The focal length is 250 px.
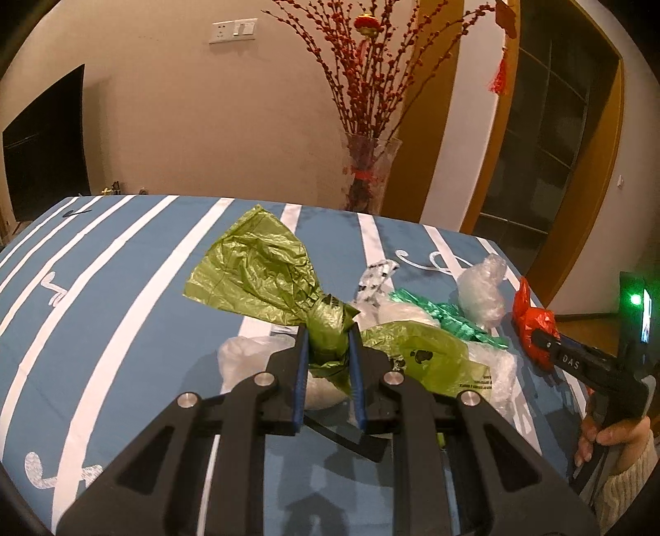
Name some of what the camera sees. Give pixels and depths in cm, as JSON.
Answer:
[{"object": "olive-green bag", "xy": [256, 272], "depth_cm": 12.5}]

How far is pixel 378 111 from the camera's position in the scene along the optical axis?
0.421m

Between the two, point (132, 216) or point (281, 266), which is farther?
point (132, 216)

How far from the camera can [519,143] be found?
0.936 metres

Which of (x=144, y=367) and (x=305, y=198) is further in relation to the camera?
(x=305, y=198)

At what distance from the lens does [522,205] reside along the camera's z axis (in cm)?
115.2

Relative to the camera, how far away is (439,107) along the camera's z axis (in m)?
0.653

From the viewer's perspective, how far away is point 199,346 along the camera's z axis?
195mm

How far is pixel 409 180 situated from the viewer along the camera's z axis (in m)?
0.825

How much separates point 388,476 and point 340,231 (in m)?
0.334

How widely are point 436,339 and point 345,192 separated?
1.531 feet

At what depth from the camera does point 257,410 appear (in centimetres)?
6.3

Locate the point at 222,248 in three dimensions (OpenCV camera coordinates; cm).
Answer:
(-5.7, -1.1, 12.7)

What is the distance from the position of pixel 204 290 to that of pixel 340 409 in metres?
0.131

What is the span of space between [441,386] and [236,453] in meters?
0.114

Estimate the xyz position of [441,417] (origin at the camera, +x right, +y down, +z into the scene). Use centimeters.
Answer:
(3.5, 4.5, 6.2)

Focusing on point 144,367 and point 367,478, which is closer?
point 367,478

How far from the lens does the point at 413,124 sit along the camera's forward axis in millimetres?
702
